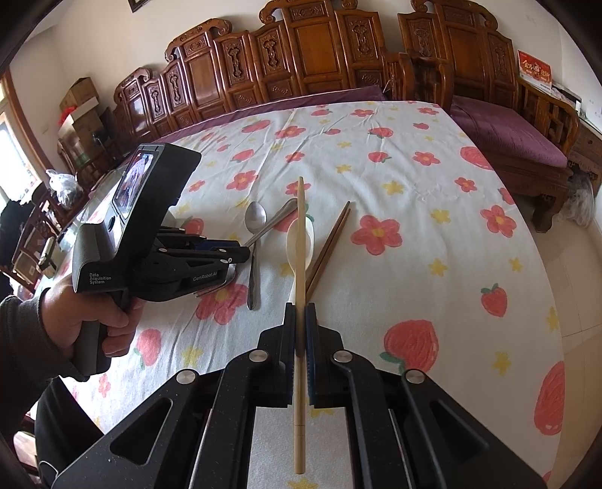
Quick one: point 343,304 or point 143,206, which is farther out from the camera? Tell me briefly. Point 343,304 is farther.
Which is at a greater distance from the camera, point 133,141 or point 426,332? Tell me briefly. point 133,141
Relative to the camera, is point 117,226 farther off than point 161,77? no
Range to point 472,377? Measure in m. Tell me briefly. Roughly 0.131 m.
Measure how far point 161,77 and point 133,141 are from each other. Measure in m. Tell me briefly. About 0.637 m.
How far is point 472,377 located from point 117,226? Measure in m. Tell me briefly. About 0.287 m.
Tell me how far it is between point 426,332 and point 343,304. Measure in m. Tell me briefly. Somewhere around 0.080 m.
